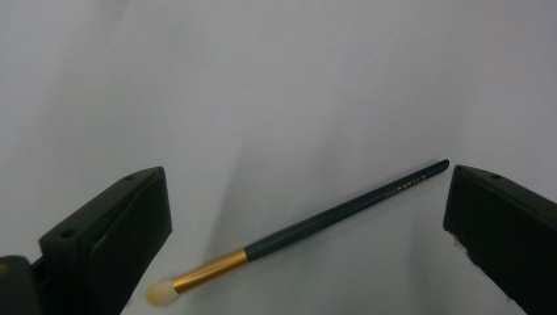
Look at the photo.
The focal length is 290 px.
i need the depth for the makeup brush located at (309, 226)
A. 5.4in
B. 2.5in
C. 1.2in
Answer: A
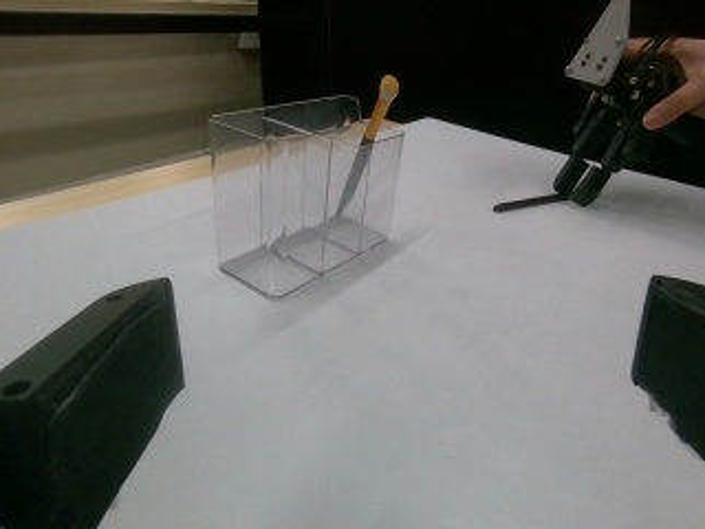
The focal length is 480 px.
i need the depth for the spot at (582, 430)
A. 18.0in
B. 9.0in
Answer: B
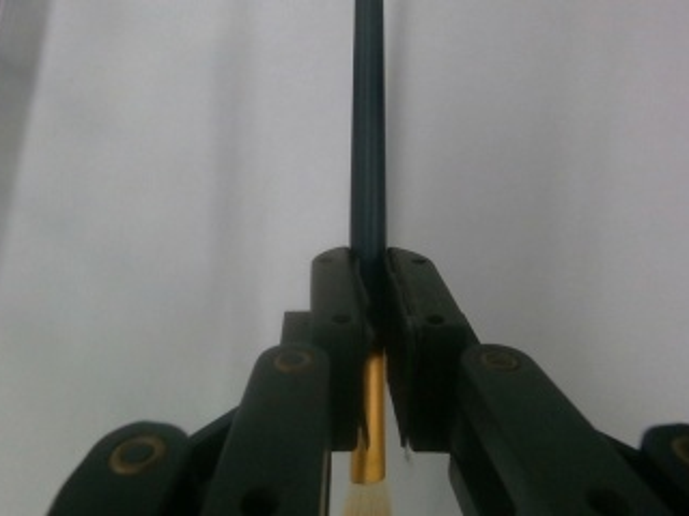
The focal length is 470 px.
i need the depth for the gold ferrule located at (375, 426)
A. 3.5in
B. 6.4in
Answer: A
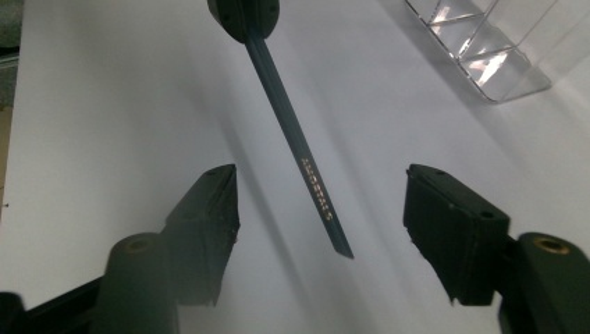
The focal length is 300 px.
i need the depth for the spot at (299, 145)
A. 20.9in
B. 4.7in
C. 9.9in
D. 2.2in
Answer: B
